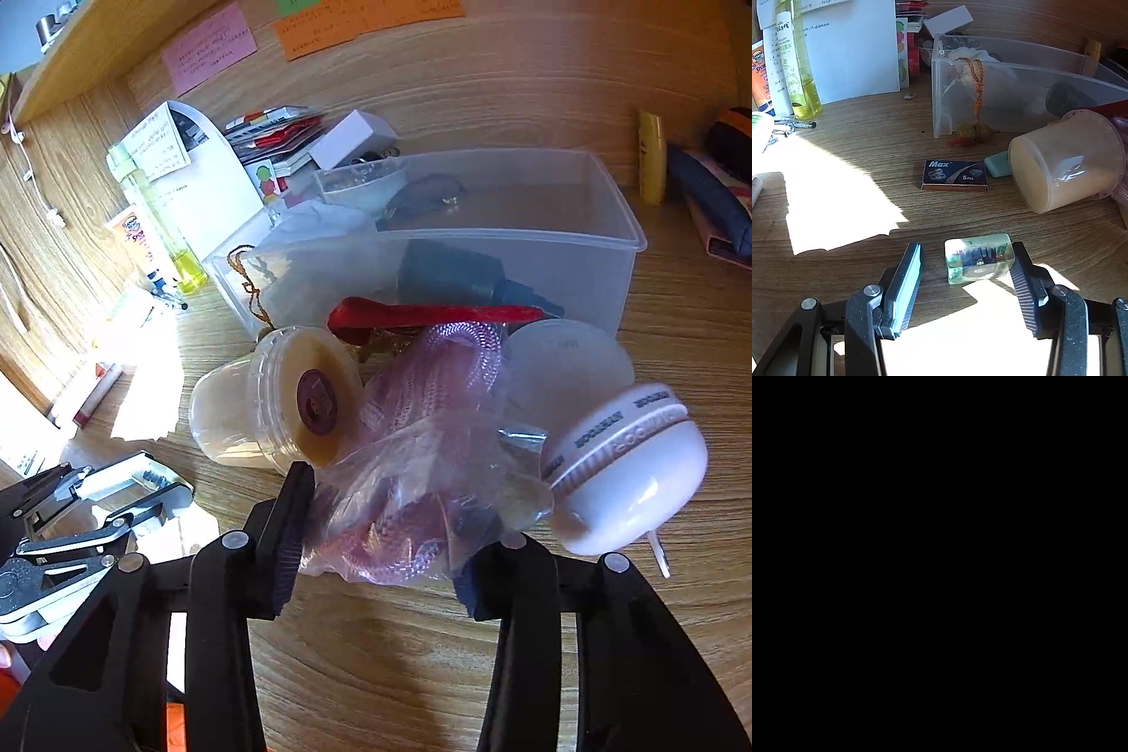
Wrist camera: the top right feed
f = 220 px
Input: Which is more close to camera, the blue Max box at (954, 175) or the tipped cream-filled tub at (1064, 161)?
Output: the tipped cream-filled tub
Input: Where along the depth axis is the green eraser at (997, 164), counting from the camera (metres)?
Output: 0.173 meters
Input: How much does the blue Max box at (954, 175) measure along its longest side (metres)?
Output: 0.048 meters
